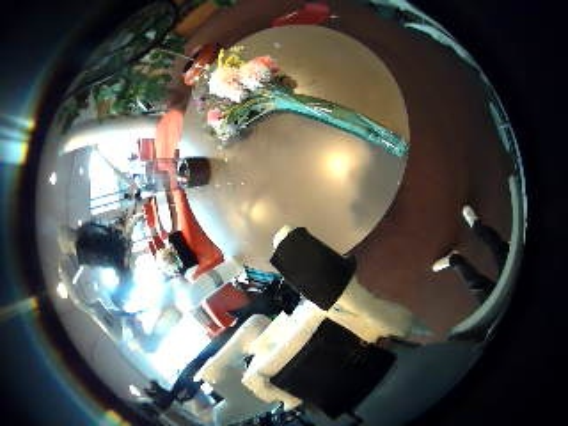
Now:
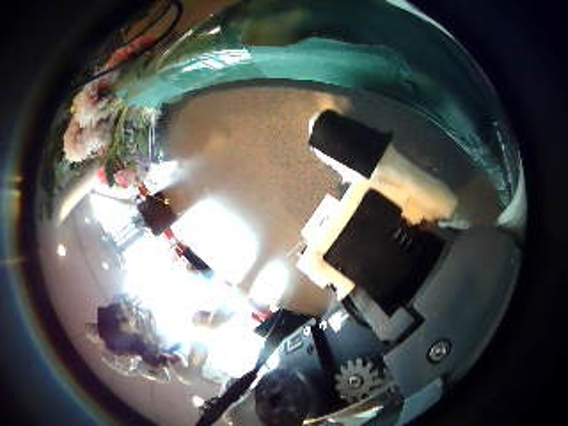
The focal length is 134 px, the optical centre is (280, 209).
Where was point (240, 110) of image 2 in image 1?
[312, 128]
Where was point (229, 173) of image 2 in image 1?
[297, 147]
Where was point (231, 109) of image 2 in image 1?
[309, 126]
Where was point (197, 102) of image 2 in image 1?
[293, 117]
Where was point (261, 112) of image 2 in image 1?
[320, 131]
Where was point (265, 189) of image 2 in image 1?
[311, 155]
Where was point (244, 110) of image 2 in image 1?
[314, 129]
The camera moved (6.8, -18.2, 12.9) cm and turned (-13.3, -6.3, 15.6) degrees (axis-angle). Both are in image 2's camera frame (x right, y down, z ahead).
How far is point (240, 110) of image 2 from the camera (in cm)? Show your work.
Match in image 1: (312, 128)
Lens distortion: too large to triangulate
Depth by eye ≈ 7.9 cm
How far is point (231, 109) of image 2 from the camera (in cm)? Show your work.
Match in image 1: (309, 126)
Lens distortion: too large to triangulate
Depth by eye ≈ 8.1 cm
